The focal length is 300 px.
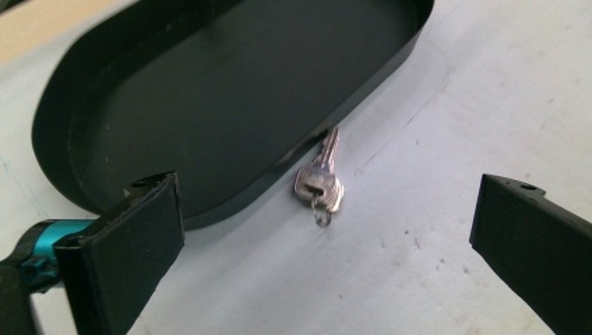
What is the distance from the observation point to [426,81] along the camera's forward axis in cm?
22.8

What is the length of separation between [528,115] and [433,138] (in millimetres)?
78

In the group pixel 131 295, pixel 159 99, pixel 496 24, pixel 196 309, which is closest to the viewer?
pixel 131 295

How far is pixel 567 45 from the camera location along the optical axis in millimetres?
247

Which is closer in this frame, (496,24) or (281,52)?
(281,52)

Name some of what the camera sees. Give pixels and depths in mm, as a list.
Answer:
- black tray [210,105]: 212 mm
- white mat [447,126]: 214 mm
- key [320,183]: 187 mm

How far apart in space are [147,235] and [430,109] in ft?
0.675

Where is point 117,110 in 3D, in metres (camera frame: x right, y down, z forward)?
(-0.123, -0.039, 0.208)

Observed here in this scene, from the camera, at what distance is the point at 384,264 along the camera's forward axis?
176mm

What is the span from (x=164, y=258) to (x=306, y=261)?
0.108m

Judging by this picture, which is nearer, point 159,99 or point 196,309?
point 196,309

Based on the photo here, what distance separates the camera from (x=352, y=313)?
6.52 inches

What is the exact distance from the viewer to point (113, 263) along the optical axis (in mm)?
61

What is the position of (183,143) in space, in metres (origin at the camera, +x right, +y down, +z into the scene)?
(-0.075, -0.016, 0.201)

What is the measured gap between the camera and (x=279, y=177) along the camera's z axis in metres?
0.191

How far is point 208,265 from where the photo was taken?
17.2cm

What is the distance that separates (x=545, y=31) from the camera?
25.3cm

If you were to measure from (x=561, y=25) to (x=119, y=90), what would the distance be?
0.359m
